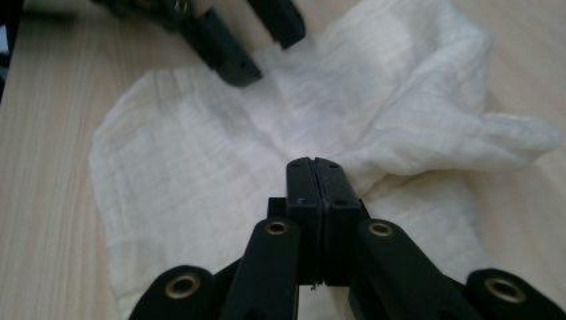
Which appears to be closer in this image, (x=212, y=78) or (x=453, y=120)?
(x=453, y=120)

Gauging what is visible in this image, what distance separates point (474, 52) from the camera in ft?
0.438

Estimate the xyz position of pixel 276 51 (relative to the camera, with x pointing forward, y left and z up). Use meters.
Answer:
(0.197, 0.004, 0.074)

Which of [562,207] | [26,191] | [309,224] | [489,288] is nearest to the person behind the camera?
[489,288]

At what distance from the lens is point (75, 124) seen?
0.185 metres

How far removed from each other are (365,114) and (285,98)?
4.8cm

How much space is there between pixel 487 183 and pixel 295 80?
11.7 centimetres

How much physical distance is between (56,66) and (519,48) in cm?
31.8

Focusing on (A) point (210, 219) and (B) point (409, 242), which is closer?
(B) point (409, 242)

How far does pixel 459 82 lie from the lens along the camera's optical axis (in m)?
0.129

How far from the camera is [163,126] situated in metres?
0.175

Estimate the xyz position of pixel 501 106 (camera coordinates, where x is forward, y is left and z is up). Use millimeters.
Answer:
(157, -119, 29)

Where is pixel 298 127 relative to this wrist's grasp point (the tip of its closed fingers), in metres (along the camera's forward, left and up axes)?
(0.052, 0.000, 0.025)

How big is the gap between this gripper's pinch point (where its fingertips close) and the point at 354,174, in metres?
0.021

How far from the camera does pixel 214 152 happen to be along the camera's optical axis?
0.162 metres

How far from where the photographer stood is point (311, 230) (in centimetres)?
7.6

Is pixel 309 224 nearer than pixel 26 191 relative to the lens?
Yes

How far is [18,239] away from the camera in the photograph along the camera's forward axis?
0.488ft

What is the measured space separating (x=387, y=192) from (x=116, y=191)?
0.454 ft

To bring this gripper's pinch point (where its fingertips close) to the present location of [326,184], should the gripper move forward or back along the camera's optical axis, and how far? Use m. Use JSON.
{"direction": "back", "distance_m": 0.028}

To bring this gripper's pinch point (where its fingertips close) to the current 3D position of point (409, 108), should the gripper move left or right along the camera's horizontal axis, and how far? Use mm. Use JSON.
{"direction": "right", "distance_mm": 41}

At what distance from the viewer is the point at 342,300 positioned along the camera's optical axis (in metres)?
0.117

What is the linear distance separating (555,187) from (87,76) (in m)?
0.285

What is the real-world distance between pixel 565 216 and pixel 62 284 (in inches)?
9.02

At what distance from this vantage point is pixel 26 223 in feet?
0.501

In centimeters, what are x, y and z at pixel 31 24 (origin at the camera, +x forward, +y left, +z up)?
(24.9, 21.7, 11.7)

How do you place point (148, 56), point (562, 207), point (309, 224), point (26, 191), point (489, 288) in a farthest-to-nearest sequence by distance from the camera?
point (148, 56)
point (26, 191)
point (562, 207)
point (309, 224)
point (489, 288)
